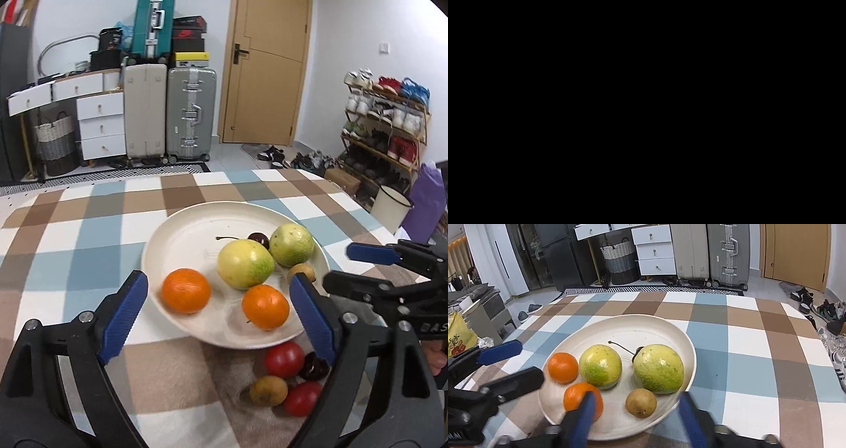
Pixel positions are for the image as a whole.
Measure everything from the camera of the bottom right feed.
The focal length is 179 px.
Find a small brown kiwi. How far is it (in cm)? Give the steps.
Pixel: (641, 402)
Endpoints: (628, 395), (654, 411)
Size in the image = √((654 - 628)² + (411 - 395)²) = 31 px
Actual size ≈ 2.9 cm
Distance = focal length × actual size / size in the image = 179 × 2.9 / 31 = 16.7 cm
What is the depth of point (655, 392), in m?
0.175
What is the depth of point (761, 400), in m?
0.154
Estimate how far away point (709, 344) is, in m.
0.237
